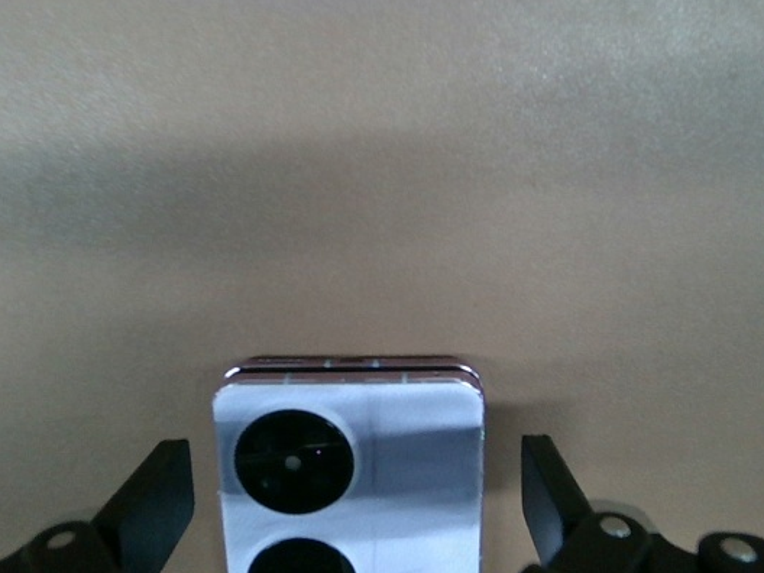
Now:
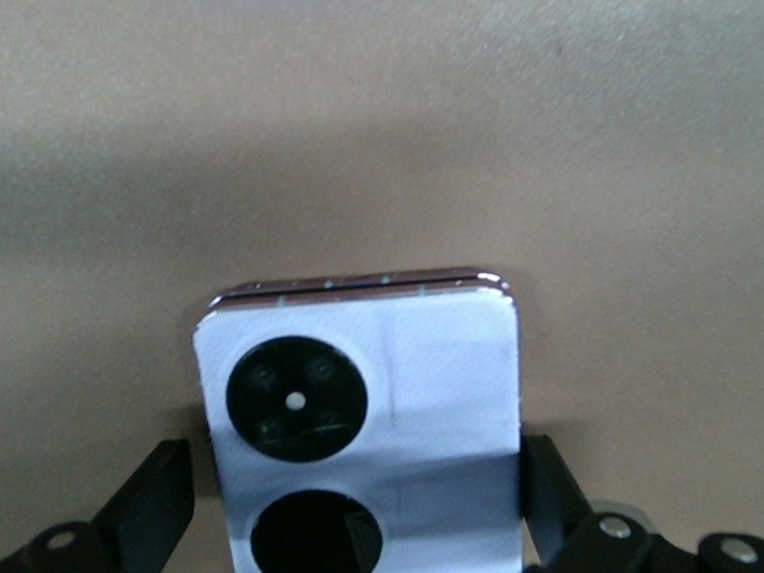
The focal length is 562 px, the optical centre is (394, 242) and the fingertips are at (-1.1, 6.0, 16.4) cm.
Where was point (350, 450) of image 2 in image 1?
[336, 506]
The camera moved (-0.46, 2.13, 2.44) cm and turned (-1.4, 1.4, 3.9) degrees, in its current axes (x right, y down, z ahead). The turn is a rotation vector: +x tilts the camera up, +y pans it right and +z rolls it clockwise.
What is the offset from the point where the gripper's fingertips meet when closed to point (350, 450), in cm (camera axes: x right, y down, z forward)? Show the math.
Same point in image 1: (336, 506)
Lens distortion: small
With the camera's turn undone = (336, 506) rotated by (1.4, -1.4, -3.9) degrees = (340, 494)
Shift in y = 494 - 450 = 44 px
Pixels from centre = 494 - 242 = 252 px
Depth = (focal length · move down - pixels from centre · move ahead) / shift = (562 · 2.13 - 252 · 2.44) / 44 = (1197.06 - 614.88) / 44 = 582.18 / 44 = 13.2 cm
Right of the camera = (x - centre x) · depth / focal length = (350 - 394) · 13.2 / 562 = -1.0 cm
Down from the camera = (y - centre y) · depth / focal length = (450 - 242) · 13.2 / 562 = 4.9 cm
From the fingertips = (right, down, depth) - fingertips = (-1.0, 4.9, 13.2) - (-1.1, 6.0, 16.4) = (0.1, -1.1, -3.2) cm
Is that point where the fingertips would close? maybe
